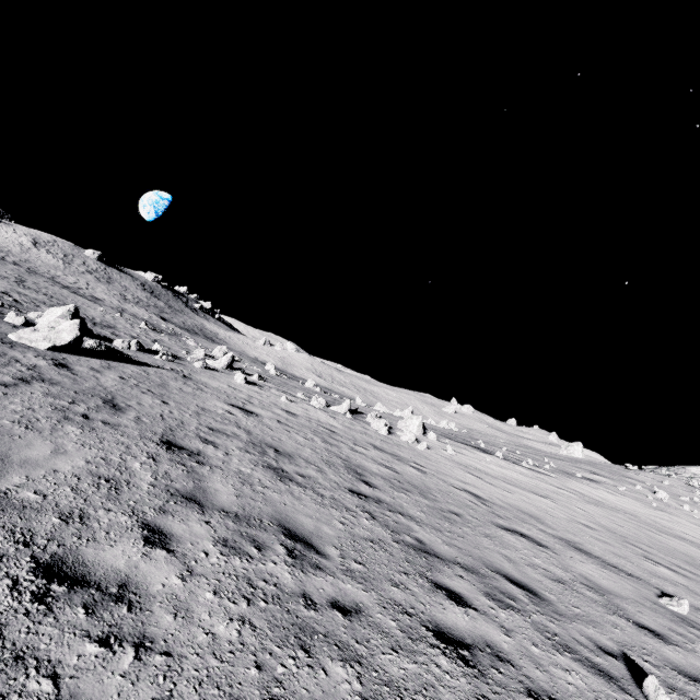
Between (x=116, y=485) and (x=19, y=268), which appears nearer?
(x=116, y=485)

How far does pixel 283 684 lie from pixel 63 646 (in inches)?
64.9

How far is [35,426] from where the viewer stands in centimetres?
573

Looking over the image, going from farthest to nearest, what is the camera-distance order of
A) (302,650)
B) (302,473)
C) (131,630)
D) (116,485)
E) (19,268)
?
1. (19,268)
2. (302,473)
3. (116,485)
4. (302,650)
5. (131,630)

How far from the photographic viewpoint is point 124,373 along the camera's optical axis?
12023mm

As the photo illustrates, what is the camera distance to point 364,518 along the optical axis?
674 centimetres

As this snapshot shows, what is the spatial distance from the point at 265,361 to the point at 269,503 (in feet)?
227

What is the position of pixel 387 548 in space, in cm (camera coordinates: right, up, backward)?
(63, -331, -584)

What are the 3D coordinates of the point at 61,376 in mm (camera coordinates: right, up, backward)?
(-7405, -688, -8992)

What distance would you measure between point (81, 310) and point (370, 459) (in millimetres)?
29077

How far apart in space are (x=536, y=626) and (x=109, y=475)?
21.4ft

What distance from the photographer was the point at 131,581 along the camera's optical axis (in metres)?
3.31

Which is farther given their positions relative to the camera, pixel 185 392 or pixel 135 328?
pixel 135 328

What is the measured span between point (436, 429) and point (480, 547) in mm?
21623

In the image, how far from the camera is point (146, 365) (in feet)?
49.7

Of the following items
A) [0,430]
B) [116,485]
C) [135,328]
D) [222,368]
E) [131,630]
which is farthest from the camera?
[135,328]

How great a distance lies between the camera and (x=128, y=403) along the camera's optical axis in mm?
8820

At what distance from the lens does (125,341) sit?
60.1ft

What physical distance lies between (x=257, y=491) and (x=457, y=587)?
3611 millimetres

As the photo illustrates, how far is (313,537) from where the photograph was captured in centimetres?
536

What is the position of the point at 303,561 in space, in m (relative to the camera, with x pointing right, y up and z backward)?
(-0.61, -2.80, -4.63)

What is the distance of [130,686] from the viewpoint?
2.41 metres

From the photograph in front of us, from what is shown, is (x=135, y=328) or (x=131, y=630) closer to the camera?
(x=131, y=630)
